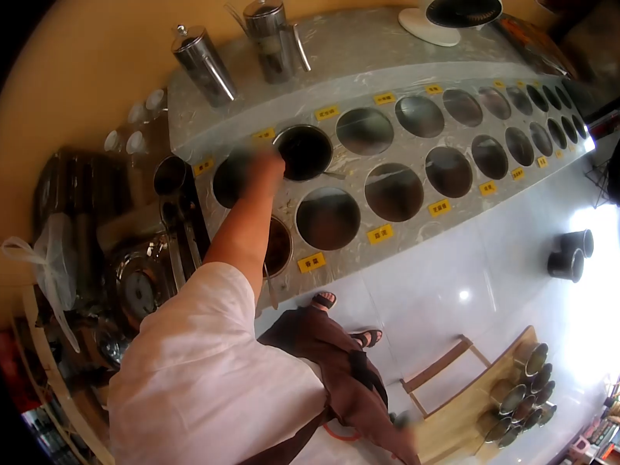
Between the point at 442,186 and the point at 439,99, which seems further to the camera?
the point at 442,186

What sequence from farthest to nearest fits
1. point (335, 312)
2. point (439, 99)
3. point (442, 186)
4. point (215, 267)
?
point (335, 312) > point (442, 186) > point (439, 99) > point (215, 267)

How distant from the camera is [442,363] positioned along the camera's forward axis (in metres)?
1.112

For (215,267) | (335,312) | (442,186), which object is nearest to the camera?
(215,267)

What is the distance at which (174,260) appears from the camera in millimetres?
453

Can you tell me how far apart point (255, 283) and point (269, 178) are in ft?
0.679

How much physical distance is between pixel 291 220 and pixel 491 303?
63.84 inches

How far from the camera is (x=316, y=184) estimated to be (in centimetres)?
55.6

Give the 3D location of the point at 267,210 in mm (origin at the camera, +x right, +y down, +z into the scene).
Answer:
(-72, -37, 404)

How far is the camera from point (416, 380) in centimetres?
112.3

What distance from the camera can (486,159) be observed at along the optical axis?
2.248ft

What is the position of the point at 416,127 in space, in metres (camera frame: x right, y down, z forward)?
(0.381, -0.389, 0.753)

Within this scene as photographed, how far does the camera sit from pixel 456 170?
724 mm

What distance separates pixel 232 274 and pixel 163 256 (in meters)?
0.303

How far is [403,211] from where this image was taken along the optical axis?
700 millimetres

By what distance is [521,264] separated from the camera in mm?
1222

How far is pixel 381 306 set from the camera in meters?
1.223

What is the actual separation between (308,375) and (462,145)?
66.3 cm

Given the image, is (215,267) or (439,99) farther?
(439,99)

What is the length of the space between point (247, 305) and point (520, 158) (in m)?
1.105

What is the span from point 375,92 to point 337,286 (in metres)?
0.935

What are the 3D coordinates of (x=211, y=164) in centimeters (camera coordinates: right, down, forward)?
(-25.7, -17.3, 56.5)
